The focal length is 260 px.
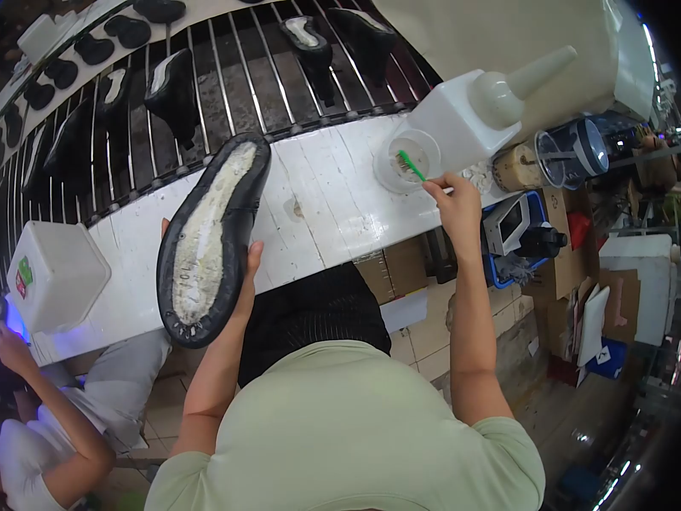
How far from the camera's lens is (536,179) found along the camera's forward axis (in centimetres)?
42.6

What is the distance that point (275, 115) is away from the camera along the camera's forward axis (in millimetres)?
601

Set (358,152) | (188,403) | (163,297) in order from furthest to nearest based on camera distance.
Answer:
(358,152) > (188,403) > (163,297)

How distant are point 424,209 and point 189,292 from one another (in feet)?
1.305

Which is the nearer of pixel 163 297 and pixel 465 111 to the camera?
pixel 163 297

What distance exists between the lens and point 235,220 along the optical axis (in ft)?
0.796

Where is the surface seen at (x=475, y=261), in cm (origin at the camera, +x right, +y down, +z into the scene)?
(18.4, 0.8, 32.2)

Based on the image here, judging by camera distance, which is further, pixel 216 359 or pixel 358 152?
pixel 358 152

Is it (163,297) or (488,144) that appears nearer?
(163,297)

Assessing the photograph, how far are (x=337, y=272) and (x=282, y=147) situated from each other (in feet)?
0.906

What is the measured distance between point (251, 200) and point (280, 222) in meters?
0.142

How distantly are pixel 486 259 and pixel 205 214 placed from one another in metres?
0.691

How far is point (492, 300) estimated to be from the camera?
140.5 centimetres

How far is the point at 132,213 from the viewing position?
35.1 cm

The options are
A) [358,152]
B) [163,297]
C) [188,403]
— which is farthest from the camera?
[358,152]

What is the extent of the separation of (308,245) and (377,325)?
0.758 ft

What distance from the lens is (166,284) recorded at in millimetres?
196

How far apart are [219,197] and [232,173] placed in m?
0.035

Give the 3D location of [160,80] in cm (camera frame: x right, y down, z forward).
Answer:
(-31.4, -32.1, 30.7)

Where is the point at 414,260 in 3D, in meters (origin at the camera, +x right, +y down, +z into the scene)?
(0.291, 0.020, 1.005)

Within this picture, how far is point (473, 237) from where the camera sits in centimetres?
32.1

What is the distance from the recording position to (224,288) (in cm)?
21.9

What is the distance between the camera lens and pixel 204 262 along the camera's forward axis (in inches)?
8.40
